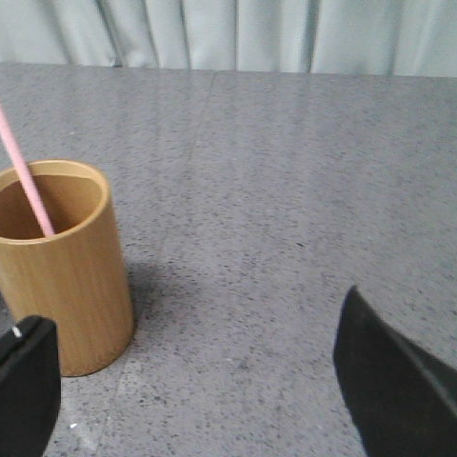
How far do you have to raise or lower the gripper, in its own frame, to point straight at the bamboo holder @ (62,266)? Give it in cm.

4.7 cm down

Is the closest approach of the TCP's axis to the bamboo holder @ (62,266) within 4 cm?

no

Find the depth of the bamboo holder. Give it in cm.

26.3 cm

